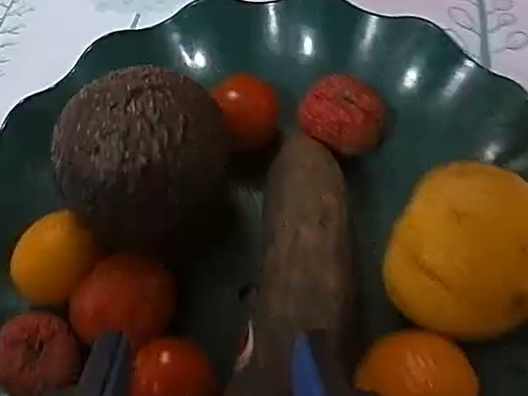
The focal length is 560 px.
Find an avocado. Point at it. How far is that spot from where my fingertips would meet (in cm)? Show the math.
Where the fingertips would meet: at (217, 353), depth ≈ 12.9 cm
Avocado: at (141, 142), depth ≈ 16.4 cm
Ahead = object depth − fingertip depth = 16.4 − 12.9 = 3.5 cm
Right of the fingertips ≈ -2.2 cm
Down from the fingertips ≈ -5.3 cm
Distance = √(ahead² + right² + down²) = √(3.5² + (-2.2)² + (-5.3)²) = 6.7 cm
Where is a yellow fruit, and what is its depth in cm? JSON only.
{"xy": [470, 262], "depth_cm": 13.9}
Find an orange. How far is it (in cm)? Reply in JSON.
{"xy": [419, 372], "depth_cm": 13.9}
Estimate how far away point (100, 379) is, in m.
0.099
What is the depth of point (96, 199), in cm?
17.1
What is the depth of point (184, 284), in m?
0.197
